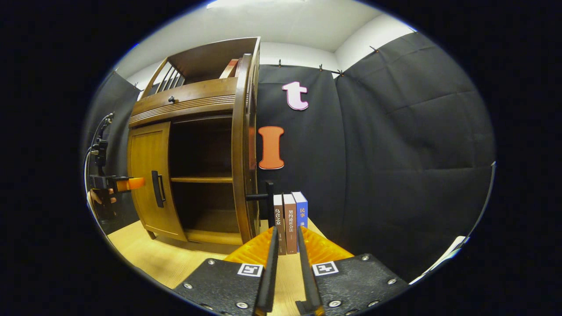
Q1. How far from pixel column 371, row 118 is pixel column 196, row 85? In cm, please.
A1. 100.0 cm

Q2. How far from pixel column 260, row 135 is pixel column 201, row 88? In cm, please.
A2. 61.9 cm

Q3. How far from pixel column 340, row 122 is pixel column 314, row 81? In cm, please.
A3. 49.1 cm

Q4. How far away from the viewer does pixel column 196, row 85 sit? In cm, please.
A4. 38.0 cm

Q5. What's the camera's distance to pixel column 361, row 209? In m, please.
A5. 0.834 m

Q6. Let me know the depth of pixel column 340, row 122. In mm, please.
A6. 1023 mm

